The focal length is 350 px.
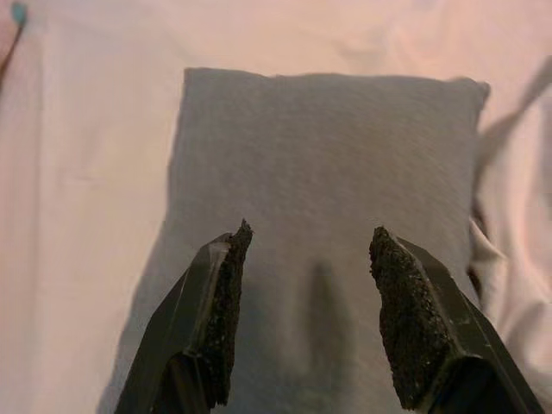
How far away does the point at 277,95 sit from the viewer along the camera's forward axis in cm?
26.3

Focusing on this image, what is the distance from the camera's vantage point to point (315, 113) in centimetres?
23.9

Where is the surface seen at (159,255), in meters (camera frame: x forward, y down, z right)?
(0.232, 0.035, -0.077)

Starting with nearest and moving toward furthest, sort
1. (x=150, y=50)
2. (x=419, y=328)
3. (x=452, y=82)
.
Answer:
(x=419, y=328) < (x=452, y=82) < (x=150, y=50)

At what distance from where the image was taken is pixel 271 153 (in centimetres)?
22.9

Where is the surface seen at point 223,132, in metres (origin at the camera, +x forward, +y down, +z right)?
(0.258, -0.051, -0.038)

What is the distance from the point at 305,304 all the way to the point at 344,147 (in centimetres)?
9.9

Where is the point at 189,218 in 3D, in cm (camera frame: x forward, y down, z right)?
(22.7, 1.1, -5.6)

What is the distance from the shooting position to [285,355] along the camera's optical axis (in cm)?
17.3

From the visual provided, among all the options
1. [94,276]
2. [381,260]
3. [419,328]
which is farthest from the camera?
[94,276]

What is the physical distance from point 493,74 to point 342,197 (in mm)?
277

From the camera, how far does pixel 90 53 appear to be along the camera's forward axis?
50.0 centimetres

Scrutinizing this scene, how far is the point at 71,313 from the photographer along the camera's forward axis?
32.9 cm

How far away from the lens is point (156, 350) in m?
0.07

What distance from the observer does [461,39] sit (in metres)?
0.39

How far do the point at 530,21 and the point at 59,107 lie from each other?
572 mm

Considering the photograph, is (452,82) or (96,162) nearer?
(452,82)

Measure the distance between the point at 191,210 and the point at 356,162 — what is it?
110 mm

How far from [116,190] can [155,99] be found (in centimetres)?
12.7

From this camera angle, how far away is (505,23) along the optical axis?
39.0 cm

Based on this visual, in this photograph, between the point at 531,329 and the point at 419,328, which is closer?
the point at 419,328

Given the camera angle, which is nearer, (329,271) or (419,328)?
(419,328)

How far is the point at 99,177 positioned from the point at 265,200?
267 mm
